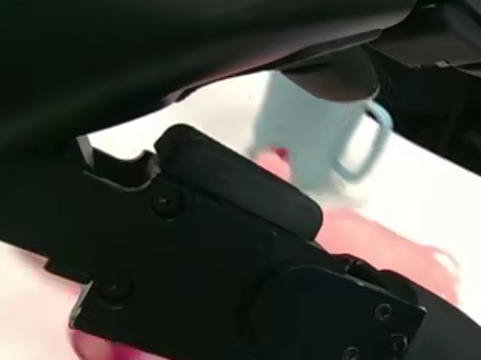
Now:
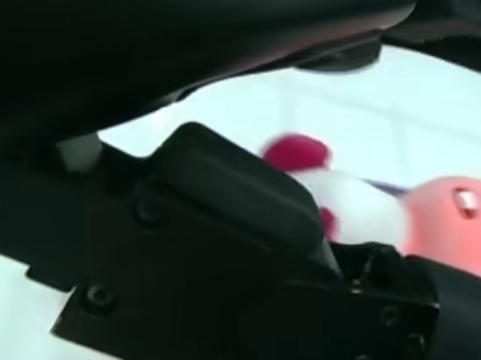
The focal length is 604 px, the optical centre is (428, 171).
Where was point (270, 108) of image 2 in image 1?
out of view
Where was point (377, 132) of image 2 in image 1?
out of view
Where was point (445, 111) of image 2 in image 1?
out of view
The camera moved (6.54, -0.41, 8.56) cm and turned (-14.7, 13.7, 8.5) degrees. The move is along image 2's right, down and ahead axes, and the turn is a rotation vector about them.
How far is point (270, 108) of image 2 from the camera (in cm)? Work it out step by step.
In image 1: out of view, so can't triangulate
Depth by eye ≈ 44.2 cm
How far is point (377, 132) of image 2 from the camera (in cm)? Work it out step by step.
In image 1: out of view, so can't triangulate
Depth by eye ≈ 48.1 cm
